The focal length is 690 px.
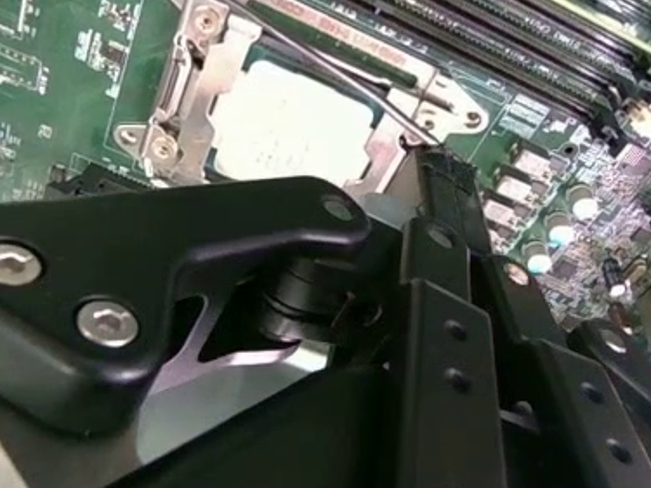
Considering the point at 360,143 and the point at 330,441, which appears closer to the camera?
the point at 330,441

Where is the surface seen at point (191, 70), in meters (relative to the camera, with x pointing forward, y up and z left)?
(0.202, 0.050, 0.039)

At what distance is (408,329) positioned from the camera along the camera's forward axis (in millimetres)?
91

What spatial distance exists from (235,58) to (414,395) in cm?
14.1

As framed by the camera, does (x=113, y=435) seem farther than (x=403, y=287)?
No

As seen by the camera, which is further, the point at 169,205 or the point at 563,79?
the point at 563,79

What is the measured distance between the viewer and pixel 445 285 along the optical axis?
10.8 cm

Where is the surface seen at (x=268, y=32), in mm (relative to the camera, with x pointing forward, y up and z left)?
(193, 59, 16)

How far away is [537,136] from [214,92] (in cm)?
9.8

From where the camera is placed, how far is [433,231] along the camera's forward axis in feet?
0.406

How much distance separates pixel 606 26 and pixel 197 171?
0.129 m

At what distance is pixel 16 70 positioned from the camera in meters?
0.216

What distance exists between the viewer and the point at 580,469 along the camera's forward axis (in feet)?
0.259

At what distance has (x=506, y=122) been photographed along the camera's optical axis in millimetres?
205

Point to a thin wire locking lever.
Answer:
(323, 52)

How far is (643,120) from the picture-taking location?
179mm

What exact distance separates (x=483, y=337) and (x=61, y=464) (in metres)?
0.055

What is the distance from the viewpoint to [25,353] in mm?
72
